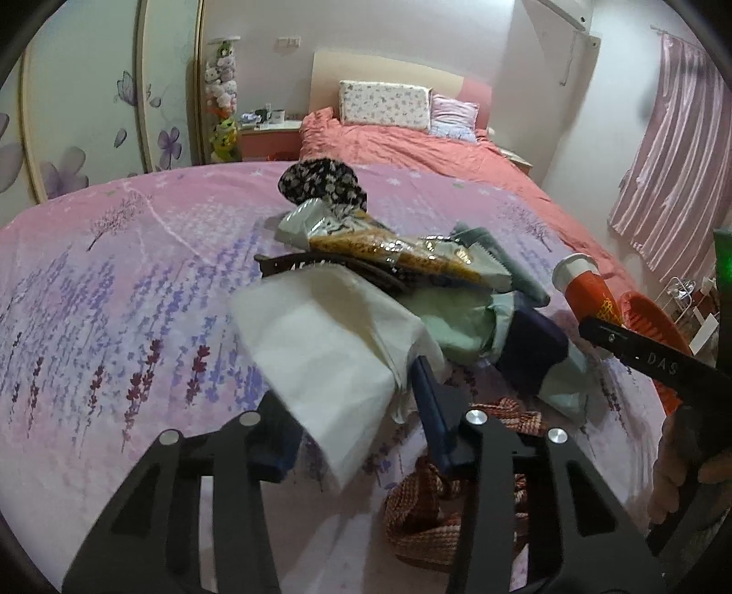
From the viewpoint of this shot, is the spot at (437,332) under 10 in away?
yep
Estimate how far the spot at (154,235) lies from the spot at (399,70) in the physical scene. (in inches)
84
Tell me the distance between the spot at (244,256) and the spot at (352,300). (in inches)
6
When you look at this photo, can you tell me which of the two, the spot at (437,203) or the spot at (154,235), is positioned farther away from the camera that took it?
spot at (437,203)
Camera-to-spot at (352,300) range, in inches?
4
